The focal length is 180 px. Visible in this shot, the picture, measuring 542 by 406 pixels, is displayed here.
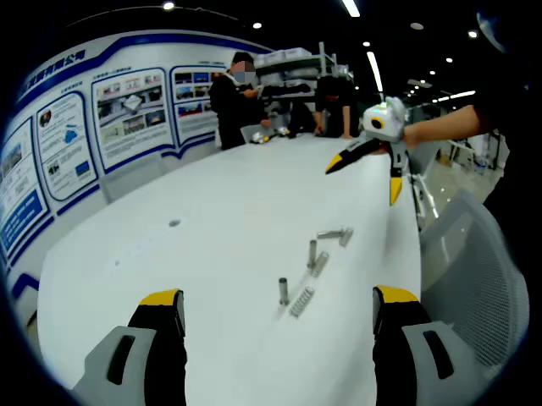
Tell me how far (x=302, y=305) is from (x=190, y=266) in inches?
8.99

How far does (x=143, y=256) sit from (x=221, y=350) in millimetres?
303

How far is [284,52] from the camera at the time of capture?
1911 mm

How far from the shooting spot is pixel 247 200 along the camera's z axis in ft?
1.784

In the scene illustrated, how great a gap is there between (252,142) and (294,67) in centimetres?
196.8

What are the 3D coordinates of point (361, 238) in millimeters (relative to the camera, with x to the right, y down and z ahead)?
(186, 69, 353)

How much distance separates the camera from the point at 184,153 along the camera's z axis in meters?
2.084

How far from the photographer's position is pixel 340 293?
0.819 feet

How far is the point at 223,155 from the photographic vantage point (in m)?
1.140

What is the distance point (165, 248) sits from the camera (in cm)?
36.6

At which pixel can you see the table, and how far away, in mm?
(229, 211), 490 mm

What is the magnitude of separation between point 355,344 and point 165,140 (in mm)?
2392

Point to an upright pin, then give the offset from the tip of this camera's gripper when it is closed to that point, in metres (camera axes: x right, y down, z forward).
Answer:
(284, 291), offset (0.009, 0.056, 0.109)

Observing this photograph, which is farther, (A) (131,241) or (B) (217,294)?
(A) (131,241)

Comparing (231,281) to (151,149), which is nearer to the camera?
(231,281)

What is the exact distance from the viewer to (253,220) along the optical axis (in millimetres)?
446

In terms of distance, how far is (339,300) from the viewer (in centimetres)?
23.8

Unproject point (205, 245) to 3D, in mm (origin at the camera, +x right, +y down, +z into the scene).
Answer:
(-155, 86, 372)

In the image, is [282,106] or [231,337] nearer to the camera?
[231,337]
